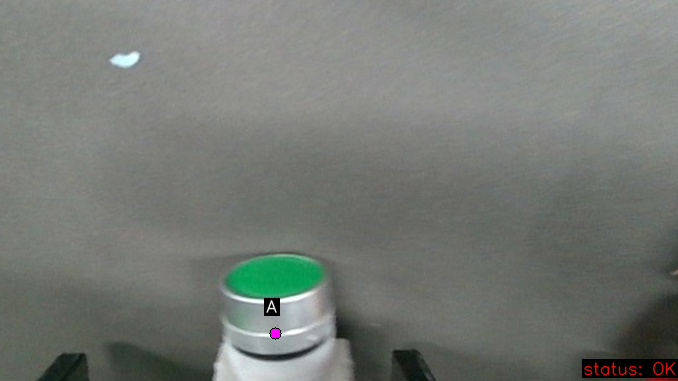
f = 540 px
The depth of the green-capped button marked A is 12 cm.
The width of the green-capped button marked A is 3 cm.
